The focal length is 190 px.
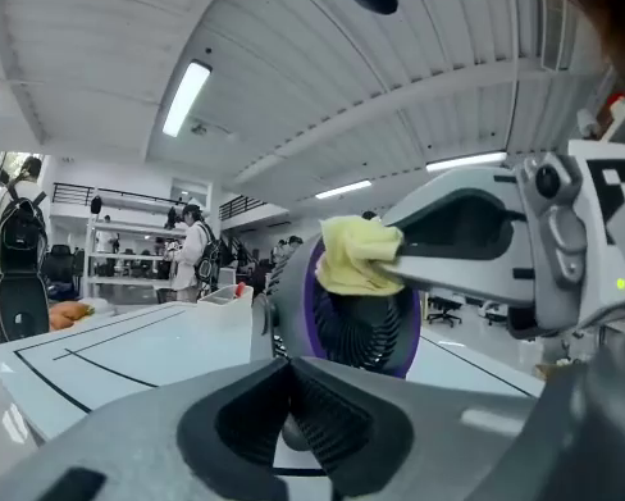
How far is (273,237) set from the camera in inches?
237.20

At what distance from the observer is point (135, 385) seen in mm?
145

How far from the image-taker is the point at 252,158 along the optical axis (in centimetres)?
325.7

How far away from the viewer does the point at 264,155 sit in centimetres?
321.0

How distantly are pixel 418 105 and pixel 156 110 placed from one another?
3.158 metres

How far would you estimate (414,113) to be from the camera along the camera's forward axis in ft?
7.088

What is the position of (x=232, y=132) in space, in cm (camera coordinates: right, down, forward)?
(-114.4, -177.6, 250.0)

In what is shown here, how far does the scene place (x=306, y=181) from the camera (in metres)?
4.223

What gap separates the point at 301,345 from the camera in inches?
4.63

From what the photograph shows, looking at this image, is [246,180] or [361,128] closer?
[361,128]

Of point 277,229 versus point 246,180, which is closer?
point 246,180

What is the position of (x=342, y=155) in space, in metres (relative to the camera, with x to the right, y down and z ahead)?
(0.550, -1.672, 3.268)

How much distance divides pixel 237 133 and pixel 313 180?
1.976 m

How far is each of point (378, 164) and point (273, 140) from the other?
198.7cm

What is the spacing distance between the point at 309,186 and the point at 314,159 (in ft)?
3.648

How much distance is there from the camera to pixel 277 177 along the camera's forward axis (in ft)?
13.143

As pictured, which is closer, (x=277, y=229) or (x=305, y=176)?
(x=305, y=176)

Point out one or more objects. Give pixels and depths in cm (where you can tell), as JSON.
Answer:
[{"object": "cloth", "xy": [356, 256], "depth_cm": 13.3}, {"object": "fan", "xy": [360, 324]}]
